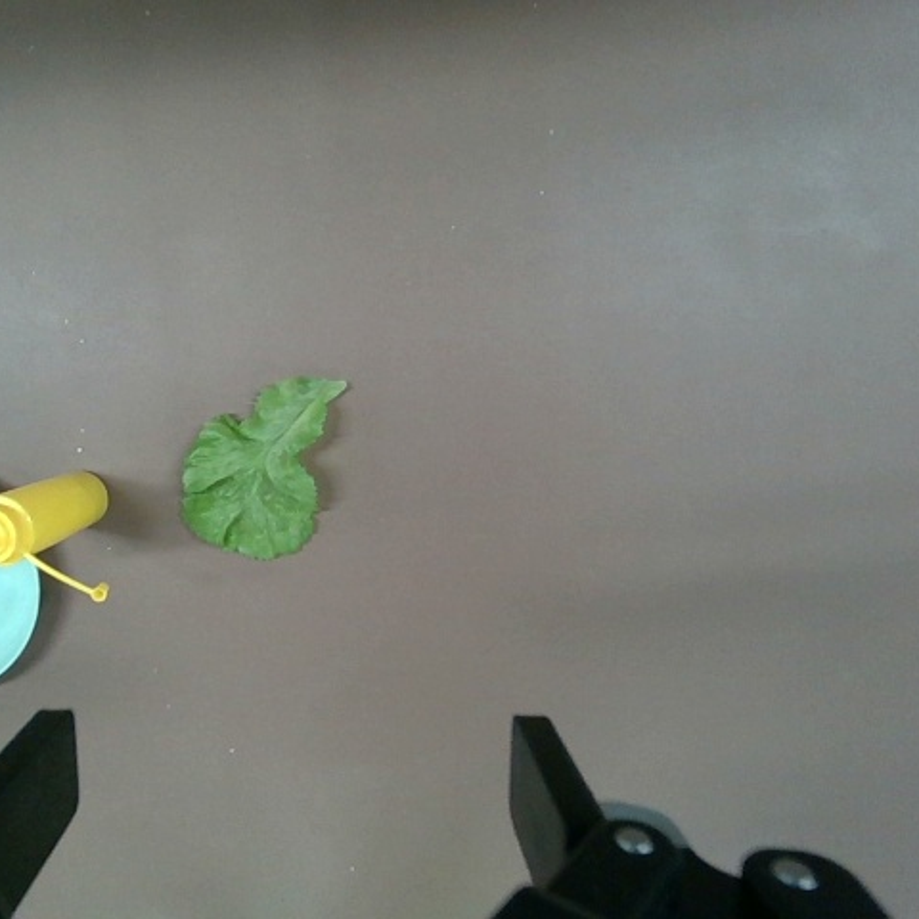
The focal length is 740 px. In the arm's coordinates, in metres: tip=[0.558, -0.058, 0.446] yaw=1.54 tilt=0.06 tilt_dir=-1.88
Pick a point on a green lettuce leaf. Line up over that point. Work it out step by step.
Green lettuce leaf: at (249, 493)
Where the gripper would land: (363, 481)
Gap right in the picture ≈ -0.092 m
Gap up in the picture ≈ -0.008 m
Picture right, in the arm's axes = (cos(yaw), sin(yaw)) = (cos(1.54), sin(1.54)) = (0.031, 1.000)
Picture up, in the arm's axes = (-sin(yaw), cos(yaw)) = (-1.000, 0.031)
Move = gap right × picture right + gap up × picture up = -0.092 × (0.031, 1.000) + (-0.008) × (-1.000, 0.031) = (0.005, -0.092) m
Target = tip + move = (0.558, -0.058) + (0.005, -0.092) = (0.563, -0.150) m
Distance to move = √(0.005² + (-0.092)²) = 0.092 m
Lined up before the move (within 0.02 m)? 0.092 ≥ 0.02, so no
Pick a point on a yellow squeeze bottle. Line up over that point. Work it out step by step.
Yellow squeeze bottle: at (23, 521)
Where the gripper would land: (363, 481)
Gap right in the picture ≈ -0.217 m
Gap up in the picture ≈ -0.009 m
Picture right, in the arm's axes = (cos(yaw), sin(yaw)) = (cos(1.54), sin(1.54)) = (0.031, 1.000)
Picture up, in the arm's axes = (-sin(yaw), cos(yaw)) = (-1.000, 0.031)
Move = gap right × picture right + gap up × picture up = -0.217 × (0.031, 1.000) + (-0.009) × (-1.000, 0.031) = (0.002, -0.217) m
Target = tip + move = (0.558, -0.058) + (0.002, -0.217) = (0.560, -0.275) m
Distance to move = √(0.002² + (-0.217)²) = 0.217 m
Lined up before the move (within 0.02 m)? 0.217 ≥ 0.02, so no
